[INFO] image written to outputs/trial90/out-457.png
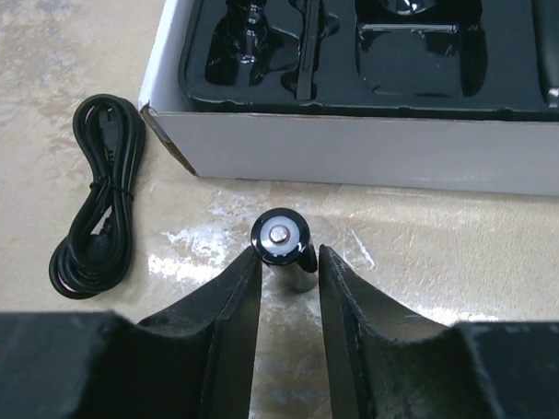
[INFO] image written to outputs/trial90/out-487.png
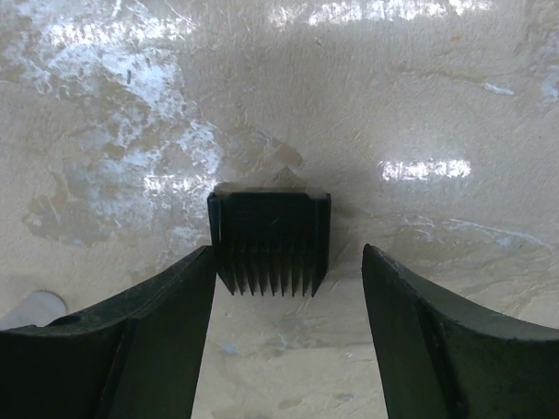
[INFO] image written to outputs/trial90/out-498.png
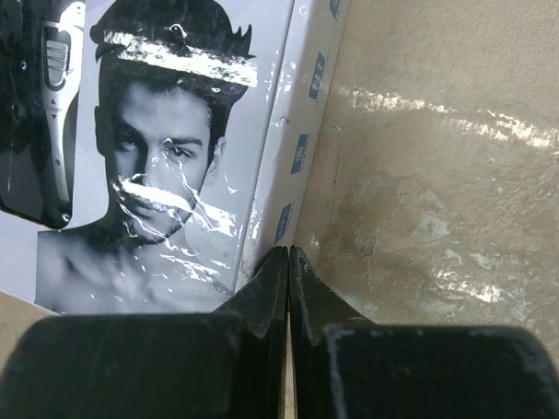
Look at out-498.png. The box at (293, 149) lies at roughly 13.1 cm from the camera.
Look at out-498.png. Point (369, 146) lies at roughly 16.5 cm from the camera.
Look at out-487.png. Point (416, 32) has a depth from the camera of 12.6 cm.
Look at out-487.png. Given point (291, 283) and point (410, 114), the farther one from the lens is point (291, 283).
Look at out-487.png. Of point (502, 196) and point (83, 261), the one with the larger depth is point (83, 261).
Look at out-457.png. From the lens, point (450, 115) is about 12.8 cm away.
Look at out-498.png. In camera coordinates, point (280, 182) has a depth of 12.6 cm.
